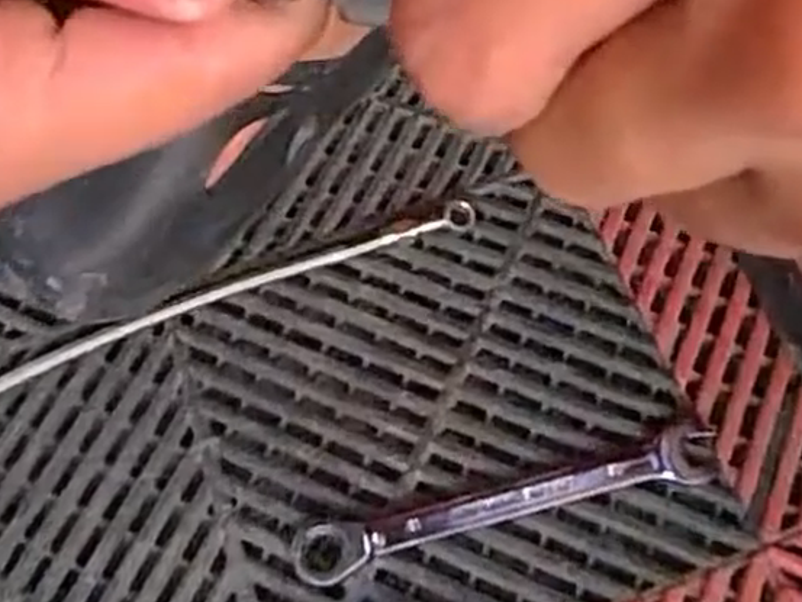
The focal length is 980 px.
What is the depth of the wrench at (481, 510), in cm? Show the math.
Edge pixels: (291, 564), (714, 448)
Actual span across the view ≈ 17.7 cm
Span in pixels = √((714 − 291)² + (564 − 448)²) = 439 px
Depth = focal length × actual span / span in pixels = 980 × 17.7 / 439 = 39.5 cm
